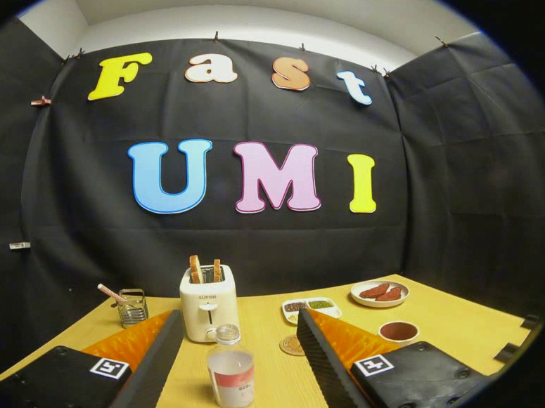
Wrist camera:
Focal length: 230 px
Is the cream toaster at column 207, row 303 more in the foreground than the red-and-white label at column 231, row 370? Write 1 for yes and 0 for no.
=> 0
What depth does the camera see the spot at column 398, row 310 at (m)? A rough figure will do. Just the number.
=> 0.52
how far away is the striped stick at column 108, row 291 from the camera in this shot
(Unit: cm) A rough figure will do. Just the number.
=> 38
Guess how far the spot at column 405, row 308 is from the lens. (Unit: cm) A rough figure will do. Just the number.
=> 53
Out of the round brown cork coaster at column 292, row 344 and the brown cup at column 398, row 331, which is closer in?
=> brown cup
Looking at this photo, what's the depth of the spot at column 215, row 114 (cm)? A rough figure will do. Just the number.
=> 82
